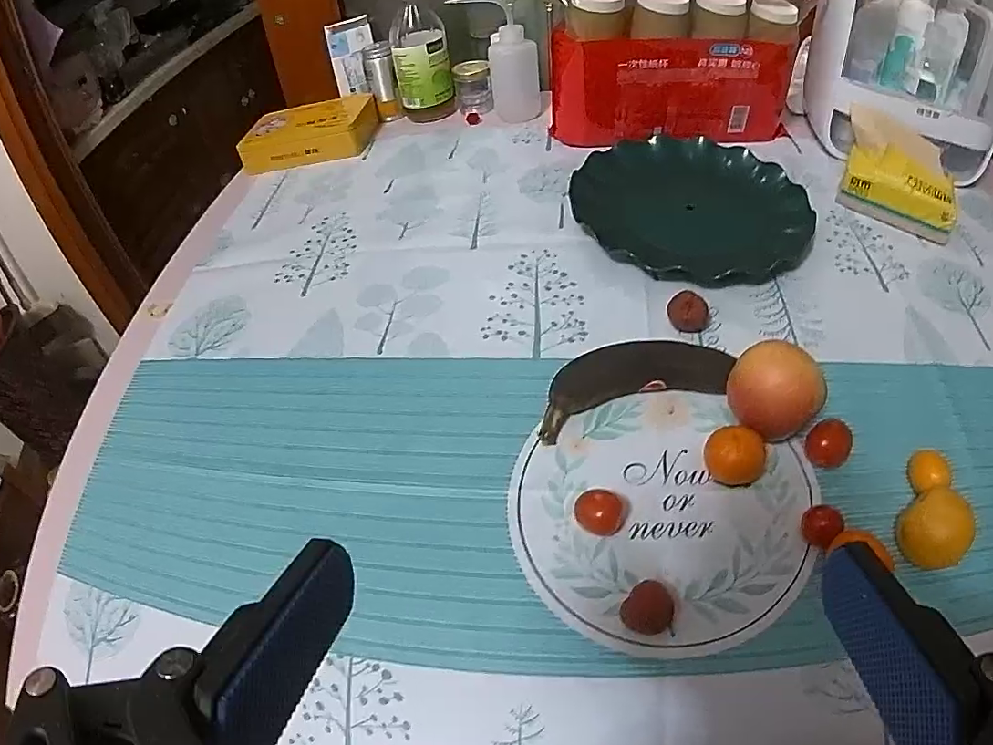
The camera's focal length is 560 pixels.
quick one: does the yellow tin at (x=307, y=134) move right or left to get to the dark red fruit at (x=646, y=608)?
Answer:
right
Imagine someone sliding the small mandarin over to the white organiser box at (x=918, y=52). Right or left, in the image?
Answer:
right
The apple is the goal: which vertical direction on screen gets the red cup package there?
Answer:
down
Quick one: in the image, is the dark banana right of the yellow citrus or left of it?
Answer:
left
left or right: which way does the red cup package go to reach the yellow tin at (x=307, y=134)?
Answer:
left
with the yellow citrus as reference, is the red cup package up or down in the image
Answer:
up
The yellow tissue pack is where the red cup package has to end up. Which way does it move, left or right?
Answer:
right
